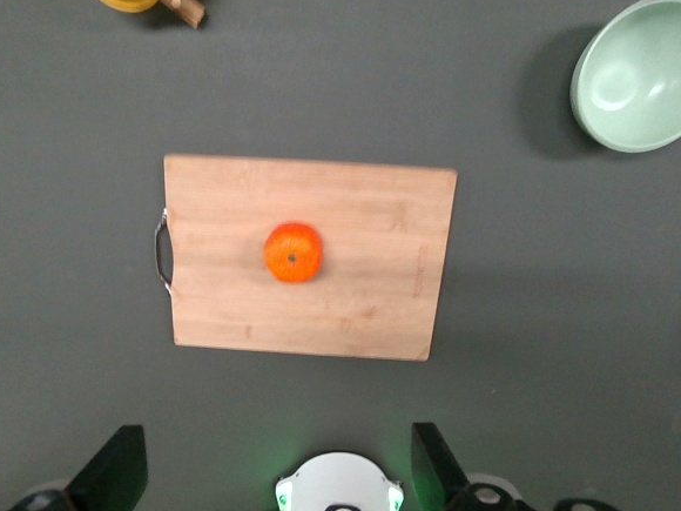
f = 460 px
Question: Move the jaws to point at the wooden cutting board at [379, 216]: how far each way?
[A] 3.6 in left, 4.1 in up
[B] 3.6 in right, 4.1 in down
[C] 3.6 in right, 4.1 in up
[D] 3.6 in left, 4.1 in down
Answer: C

Question: How far does the orange at [294, 247] sit from the gripper fingertips?
[A] 35.7 in
[B] 21.7 in
[C] 13.2 in
Answer: C

Question: Tell me how much farther the gripper must advance to line up with the wooden cutting board at [379, 216].
[A] 14.6 in
[B] 21.5 in
[C] 31.5 in
Answer: A

